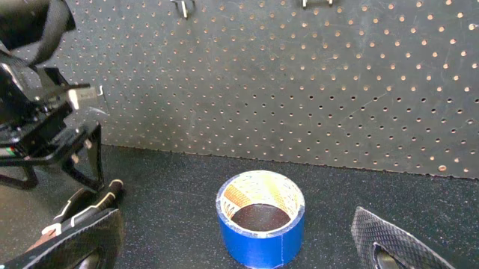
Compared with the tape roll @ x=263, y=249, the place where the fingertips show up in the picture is higher.
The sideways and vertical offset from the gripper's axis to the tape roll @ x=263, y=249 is 2.2 centimetres to the right and 12.3 centimetres down.
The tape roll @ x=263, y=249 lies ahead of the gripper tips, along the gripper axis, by 7.5 centimetres.
